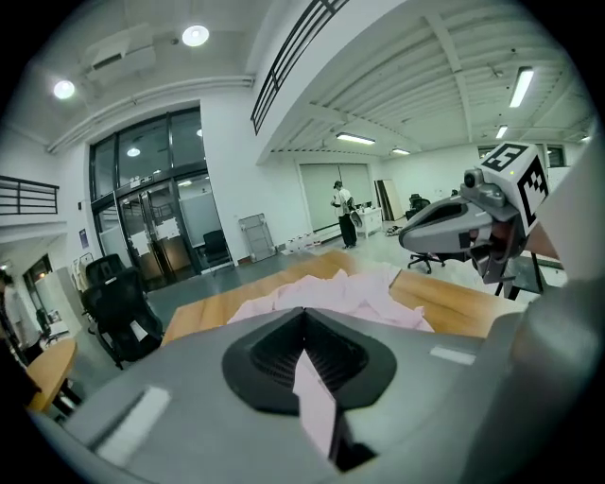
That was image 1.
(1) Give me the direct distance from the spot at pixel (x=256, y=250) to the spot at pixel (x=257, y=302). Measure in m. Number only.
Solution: 3.13
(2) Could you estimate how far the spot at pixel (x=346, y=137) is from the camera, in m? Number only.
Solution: 2.39
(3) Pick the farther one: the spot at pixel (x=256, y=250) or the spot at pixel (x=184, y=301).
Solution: spot at pixel (x=256, y=250)
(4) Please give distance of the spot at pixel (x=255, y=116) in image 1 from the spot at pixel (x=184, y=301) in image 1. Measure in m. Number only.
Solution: 4.37
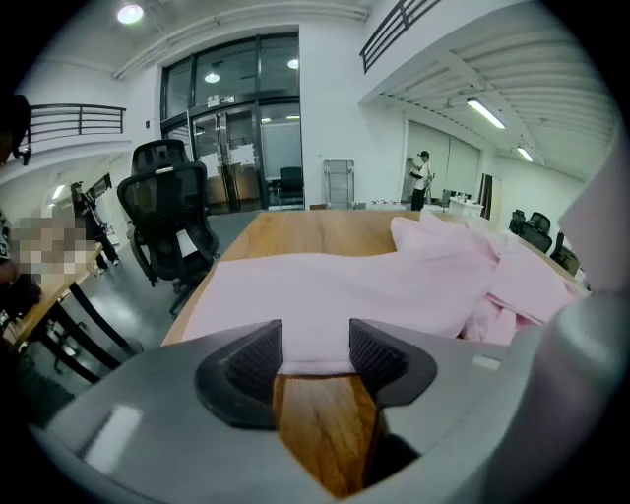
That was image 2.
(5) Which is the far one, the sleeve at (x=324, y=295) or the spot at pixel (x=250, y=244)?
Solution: spot at pixel (x=250, y=244)
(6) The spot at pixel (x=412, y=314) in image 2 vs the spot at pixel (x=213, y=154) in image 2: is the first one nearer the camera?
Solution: Yep.
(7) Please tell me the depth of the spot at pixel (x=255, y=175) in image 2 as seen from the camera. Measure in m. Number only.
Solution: 3.10
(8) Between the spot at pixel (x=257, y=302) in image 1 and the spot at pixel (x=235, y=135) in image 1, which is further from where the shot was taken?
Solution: spot at pixel (x=235, y=135) in image 1
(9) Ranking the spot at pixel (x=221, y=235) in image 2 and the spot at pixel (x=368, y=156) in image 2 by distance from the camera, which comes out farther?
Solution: spot at pixel (x=368, y=156) in image 2
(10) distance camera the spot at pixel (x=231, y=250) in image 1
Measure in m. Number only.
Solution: 3.25
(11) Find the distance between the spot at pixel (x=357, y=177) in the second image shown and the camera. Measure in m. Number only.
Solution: 3.02
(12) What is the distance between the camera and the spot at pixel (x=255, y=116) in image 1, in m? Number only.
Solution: 2.79
